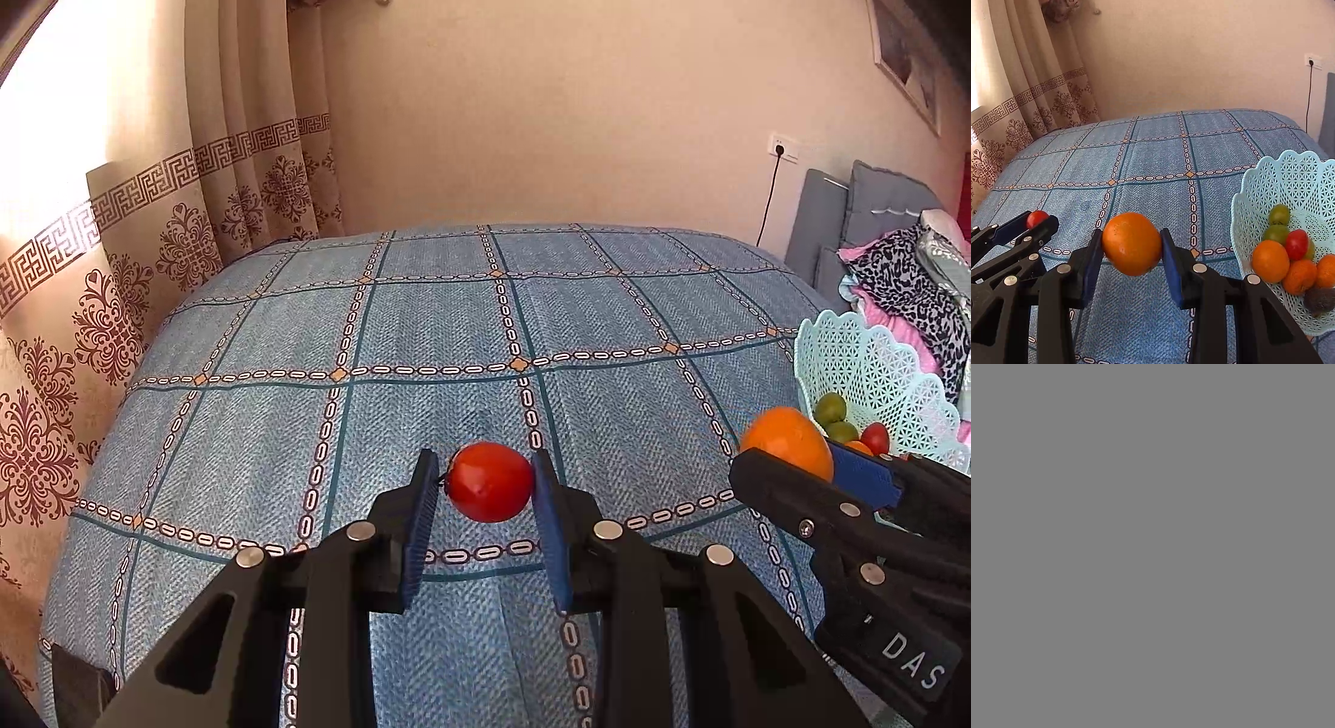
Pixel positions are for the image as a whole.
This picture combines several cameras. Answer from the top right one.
How much is the width of the orange seen at (1132, 243), in cm? Reply in plain English. Answer: 3.5 centimetres or so.
What is the depth value of the orange seen at (1132, 243), in cm? Reply in plain English. Answer: Approximately 10.1 centimetres.
